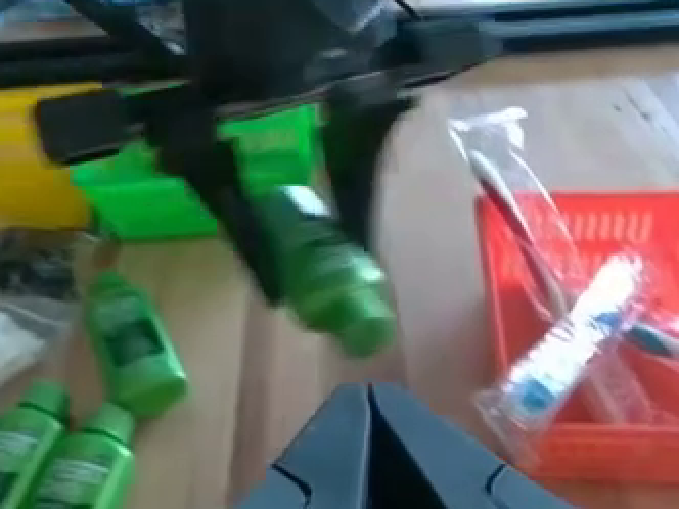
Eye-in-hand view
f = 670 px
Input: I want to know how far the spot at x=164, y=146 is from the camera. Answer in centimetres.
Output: Looks like 23.9 cm.
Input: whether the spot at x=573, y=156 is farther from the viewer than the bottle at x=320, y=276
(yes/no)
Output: yes
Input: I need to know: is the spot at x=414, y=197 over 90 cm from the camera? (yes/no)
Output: no
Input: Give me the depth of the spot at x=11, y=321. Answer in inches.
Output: Roughly 13.7 in from the viewpoint.
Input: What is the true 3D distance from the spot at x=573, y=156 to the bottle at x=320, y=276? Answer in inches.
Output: ~11.9 in
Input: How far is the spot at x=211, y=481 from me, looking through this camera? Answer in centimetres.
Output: 29.3 cm.
